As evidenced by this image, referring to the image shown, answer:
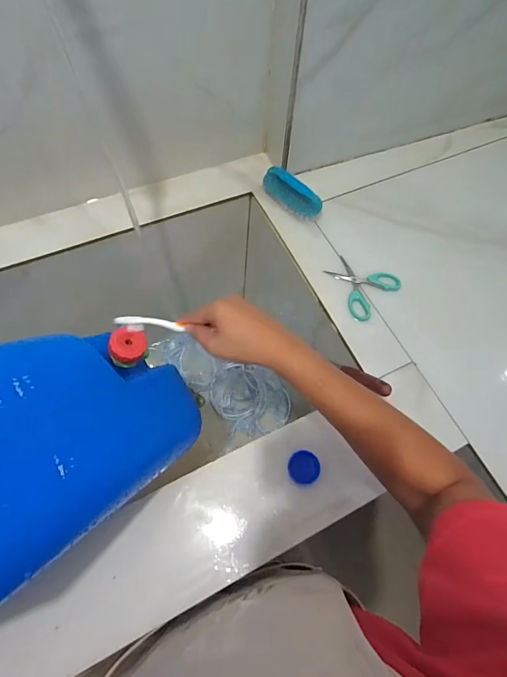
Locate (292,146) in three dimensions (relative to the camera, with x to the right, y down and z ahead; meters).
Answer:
(0.069, -0.333, 0.621)

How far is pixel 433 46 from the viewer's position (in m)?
0.56

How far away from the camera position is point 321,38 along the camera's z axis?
1.584 feet

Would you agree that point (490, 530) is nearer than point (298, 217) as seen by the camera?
Yes

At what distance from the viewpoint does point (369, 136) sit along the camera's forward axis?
0.67 m

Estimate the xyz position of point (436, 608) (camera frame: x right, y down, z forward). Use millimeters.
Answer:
(107, 158, 214)

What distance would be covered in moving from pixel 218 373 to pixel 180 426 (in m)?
0.50

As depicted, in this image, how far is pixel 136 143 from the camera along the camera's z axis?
0.59 meters

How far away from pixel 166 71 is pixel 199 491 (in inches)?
23.19

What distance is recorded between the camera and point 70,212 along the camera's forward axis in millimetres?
623

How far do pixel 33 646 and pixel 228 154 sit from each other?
73.9cm

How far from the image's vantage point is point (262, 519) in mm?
446

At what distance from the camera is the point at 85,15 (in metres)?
0.43

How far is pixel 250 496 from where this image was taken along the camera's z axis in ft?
1.50

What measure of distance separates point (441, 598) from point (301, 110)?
2.052ft

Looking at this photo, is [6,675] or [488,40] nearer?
[6,675]

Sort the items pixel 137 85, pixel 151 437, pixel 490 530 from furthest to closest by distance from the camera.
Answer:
pixel 137 85
pixel 151 437
pixel 490 530

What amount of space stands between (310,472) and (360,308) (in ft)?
0.84

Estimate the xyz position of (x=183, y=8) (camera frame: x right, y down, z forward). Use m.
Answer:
(-0.092, -0.437, 0.474)

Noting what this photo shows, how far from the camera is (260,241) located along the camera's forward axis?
0.90m

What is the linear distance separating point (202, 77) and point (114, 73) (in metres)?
0.13

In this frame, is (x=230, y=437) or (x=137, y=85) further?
(x=230, y=437)

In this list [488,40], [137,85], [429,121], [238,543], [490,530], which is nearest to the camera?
[490,530]
